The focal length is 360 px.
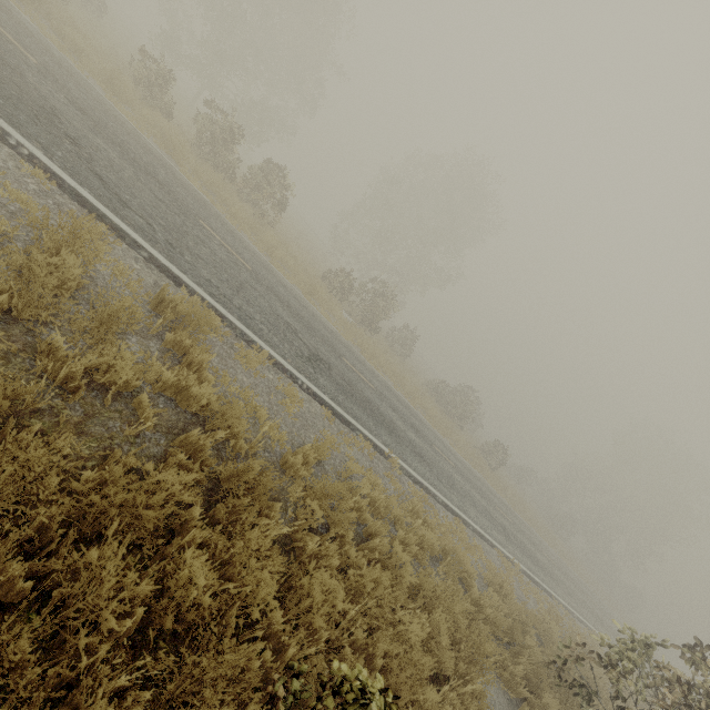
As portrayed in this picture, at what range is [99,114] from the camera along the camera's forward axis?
27.8 ft

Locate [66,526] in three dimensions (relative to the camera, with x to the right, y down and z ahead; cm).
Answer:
(-215, 127, 264)

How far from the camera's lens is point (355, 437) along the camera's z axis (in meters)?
8.32

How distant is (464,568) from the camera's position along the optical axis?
791 centimetres

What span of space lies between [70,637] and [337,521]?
11.3ft

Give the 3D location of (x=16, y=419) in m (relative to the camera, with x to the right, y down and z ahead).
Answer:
(-2.65, 0.51, 2.77)

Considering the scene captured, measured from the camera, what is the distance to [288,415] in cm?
645

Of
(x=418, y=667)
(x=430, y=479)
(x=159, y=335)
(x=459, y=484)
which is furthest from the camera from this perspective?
(x=459, y=484)

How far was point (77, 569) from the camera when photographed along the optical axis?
2.34 meters

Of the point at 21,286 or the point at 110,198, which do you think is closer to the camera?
the point at 21,286

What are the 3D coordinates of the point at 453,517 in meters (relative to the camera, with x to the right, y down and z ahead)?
(2.96, 4.91, 10.72)

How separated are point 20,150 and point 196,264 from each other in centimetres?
288

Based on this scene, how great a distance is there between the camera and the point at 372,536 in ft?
19.2

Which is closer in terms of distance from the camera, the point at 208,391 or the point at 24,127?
the point at 208,391

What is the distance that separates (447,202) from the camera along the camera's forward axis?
111 feet

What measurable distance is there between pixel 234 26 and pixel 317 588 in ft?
113

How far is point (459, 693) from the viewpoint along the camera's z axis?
17.4 feet

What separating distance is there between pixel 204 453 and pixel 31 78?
8.19 metres

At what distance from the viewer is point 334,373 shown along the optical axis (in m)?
10.0

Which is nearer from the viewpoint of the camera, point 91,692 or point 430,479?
point 91,692

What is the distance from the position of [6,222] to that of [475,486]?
57.0 ft

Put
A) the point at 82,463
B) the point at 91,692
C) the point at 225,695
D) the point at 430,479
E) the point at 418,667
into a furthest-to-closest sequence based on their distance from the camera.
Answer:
1. the point at 430,479
2. the point at 418,667
3. the point at 82,463
4. the point at 225,695
5. the point at 91,692
